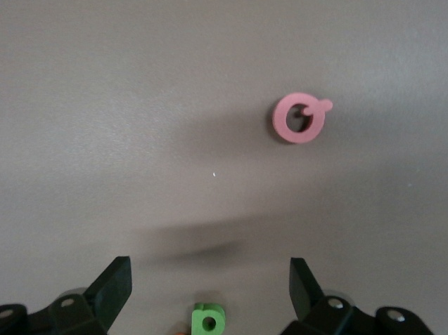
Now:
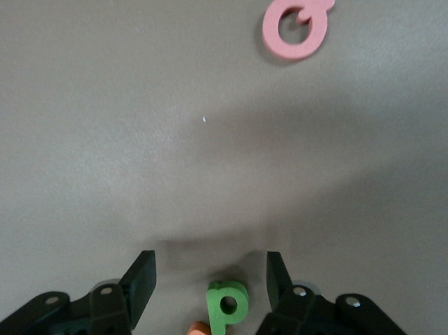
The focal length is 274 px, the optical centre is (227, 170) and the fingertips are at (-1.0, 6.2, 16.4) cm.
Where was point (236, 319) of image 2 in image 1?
out of view
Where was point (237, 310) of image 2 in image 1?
[215, 329]
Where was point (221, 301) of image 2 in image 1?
[203, 320]
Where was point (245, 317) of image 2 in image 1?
[220, 334]
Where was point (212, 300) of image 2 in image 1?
[196, 318]
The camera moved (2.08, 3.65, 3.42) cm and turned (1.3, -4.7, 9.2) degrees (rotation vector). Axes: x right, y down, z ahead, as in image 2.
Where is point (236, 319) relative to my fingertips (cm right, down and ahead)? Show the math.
Same point in image 1: out of view, so can't triangulate
Estimated depth ≈ 16.1 cm
Right of the camera ≈ 0.6 cm
Down from the camera ≈ 8.9 cm
Offset = (right, down, depth) − fingertips = (0.6, 8.9, 16.1) − (-1.0, 6.2, 16.4) = (1.6, 2.7, -0.3) cm
Would the fingertips close on that exact spot? no
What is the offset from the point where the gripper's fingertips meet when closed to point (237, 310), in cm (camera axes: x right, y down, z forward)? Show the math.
Same point in image 1: (215, 329)
Lens distortion: small
Corrected for the turn = (215, 329) rotated by (-1.3, 4.7, -9.2) degrees = (264, 336)
Parallax in x = 264 − 237 = 27 px
Pixels from centre = 264 − 227 = 37 px
Depth = (focal length × move right − pixels from centre × move ahead) ÷ parallax = (274 × 2.08 − 37 × 3.42) ÷ 27 = (569.92 − 126.54) ÷ 27 = 443.38 ÷ 27 = 16.4 cm
Right of the camera = (x − centre x) × depth ÷ focal length = (237 − 227) × 16.4 ÷ 274 = 0.6 cm
Down from the camera = (y − centre y) × depth ÷ focal length = (310 − 170) × 16.4 ÷ 274 = 8.4 cm
Offset = (right, down, depth) − fingertips = (0.6, 8.4, 16.4) − (-1.0, 6.2, 16.4) = (1.6, 2.2, 0.0) cm
Would the fingertips close on that exact spot? no
